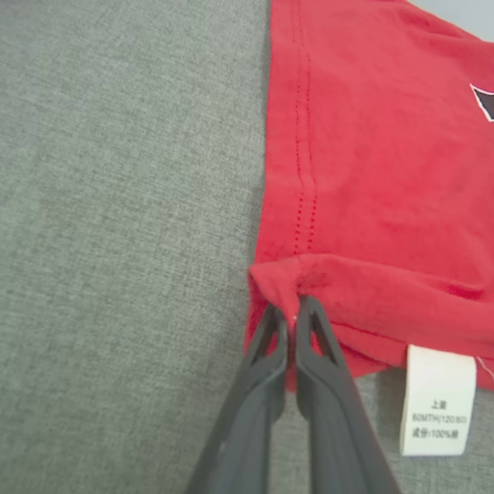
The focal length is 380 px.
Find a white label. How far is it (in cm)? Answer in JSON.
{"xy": [438, 400], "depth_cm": 11.5}
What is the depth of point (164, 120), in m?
0.13
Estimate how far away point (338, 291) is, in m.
0.12
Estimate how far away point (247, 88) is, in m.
0.15
